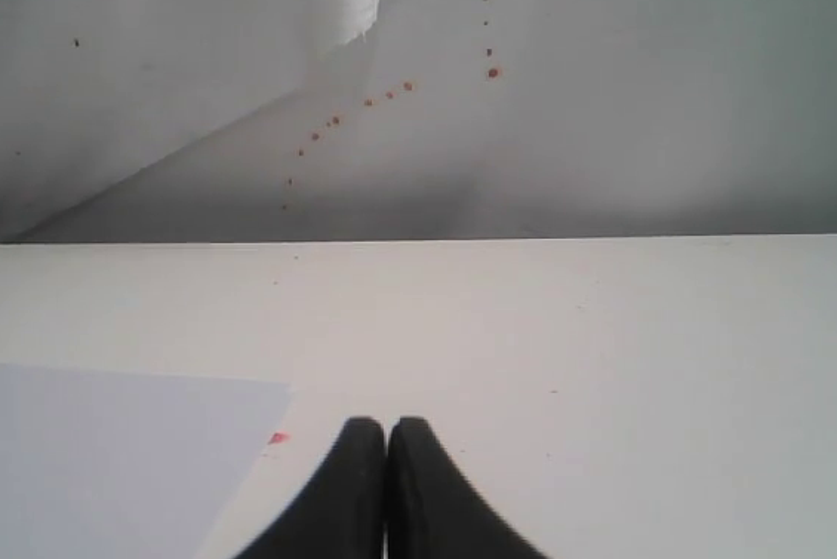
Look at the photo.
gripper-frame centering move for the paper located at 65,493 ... left: 18 centimeters, then down: 19 centimeters
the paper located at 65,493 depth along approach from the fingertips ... 27 centimeters
